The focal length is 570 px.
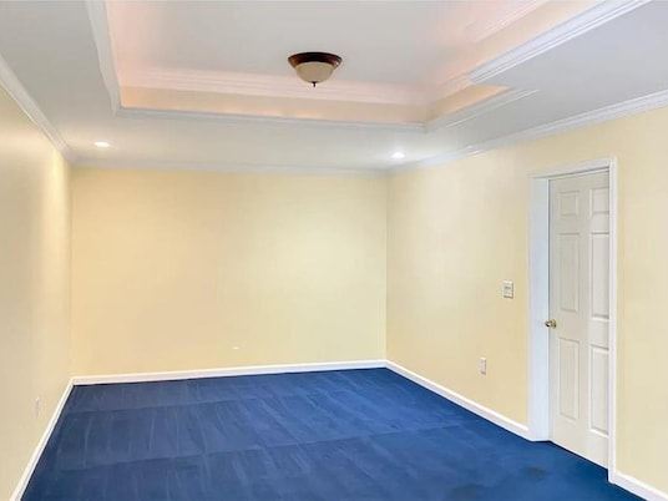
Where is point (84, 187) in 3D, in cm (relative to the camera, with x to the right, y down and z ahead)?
(-255, -64, 572)

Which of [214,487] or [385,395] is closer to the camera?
[214,487]

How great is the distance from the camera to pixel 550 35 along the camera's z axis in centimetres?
239

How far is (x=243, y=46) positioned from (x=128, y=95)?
1.03 m

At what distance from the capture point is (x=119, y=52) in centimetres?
338

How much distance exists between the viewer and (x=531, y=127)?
4.12 meters

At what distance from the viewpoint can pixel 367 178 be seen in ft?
21.9

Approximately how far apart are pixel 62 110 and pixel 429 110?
264 centimetres

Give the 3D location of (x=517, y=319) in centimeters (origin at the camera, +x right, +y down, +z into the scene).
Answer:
(141, 53, 442)

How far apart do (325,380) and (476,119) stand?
10.9 feet

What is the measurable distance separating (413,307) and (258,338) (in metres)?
1.75

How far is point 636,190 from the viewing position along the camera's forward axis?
3.38m

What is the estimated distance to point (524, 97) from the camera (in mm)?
3303

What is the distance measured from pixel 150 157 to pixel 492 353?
368cm

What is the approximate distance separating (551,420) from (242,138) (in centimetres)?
319

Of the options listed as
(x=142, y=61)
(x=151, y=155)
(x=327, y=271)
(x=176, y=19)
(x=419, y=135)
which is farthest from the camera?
(x=327, y=271)

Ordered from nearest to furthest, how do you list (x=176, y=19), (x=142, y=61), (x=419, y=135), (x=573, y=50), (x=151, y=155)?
(x=573, y=50) < (x=176, y=19) < (x=142, y=61) < (x=419, y=135) < (x=151, y=155)

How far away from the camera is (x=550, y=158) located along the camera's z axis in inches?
160

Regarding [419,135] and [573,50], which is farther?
[419,135]

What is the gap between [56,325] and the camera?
4.68 metres

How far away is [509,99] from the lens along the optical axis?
11.1 ft

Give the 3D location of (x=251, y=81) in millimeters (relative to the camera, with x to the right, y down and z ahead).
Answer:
(-583, -1186, 3984)

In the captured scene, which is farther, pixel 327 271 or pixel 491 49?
pixel 327 271
